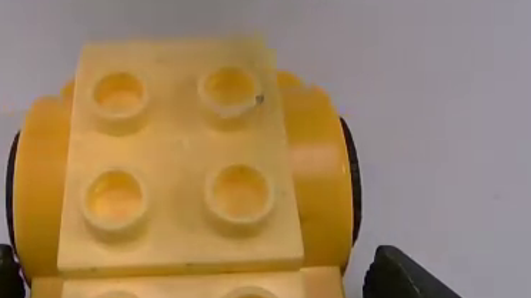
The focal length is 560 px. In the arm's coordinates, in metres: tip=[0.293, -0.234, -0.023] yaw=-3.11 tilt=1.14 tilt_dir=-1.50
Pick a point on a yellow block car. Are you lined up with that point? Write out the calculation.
Yellow block car: at (183, 157)
Where the gripper would land, going straight down: (189, 278)
Offset right in the picture ≈ 0.001 m
Offset up in the picture ≈ 0.010 m
Picture right, in the arm's axes = (cos(yaw), sin(yaw)) = (cos(-3.11), sin(-3.11)) = (-1.000, -0.032)
Picture up, in the arm's axes = (-sin(yaw), cos(yaw)) = (0.032, -1.000)
Move = offset right × picture right + offset up × picture up = 0.001 × (-1.000, -0.032) + 0.010 × (0.032, -1.000) = (-0.001, -0.010) m
Target = tip + move = (0.293, -0.234) + (-0.001, -0.010) = (0.292, -0.244) m
Distance to move = √((-0.001)² + (-0.010)²) = 0.010 m
Lined up (within 0.02 m)? 0.010 < 0.02, so yes
